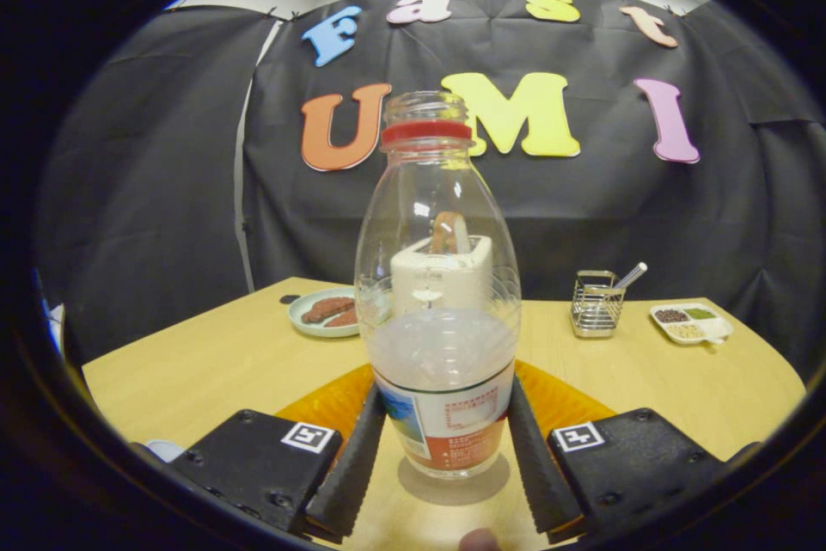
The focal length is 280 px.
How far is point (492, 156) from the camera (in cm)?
63.2
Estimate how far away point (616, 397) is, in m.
0.230
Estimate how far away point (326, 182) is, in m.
0.769
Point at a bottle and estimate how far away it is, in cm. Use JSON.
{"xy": [438, 280], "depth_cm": 9.1}
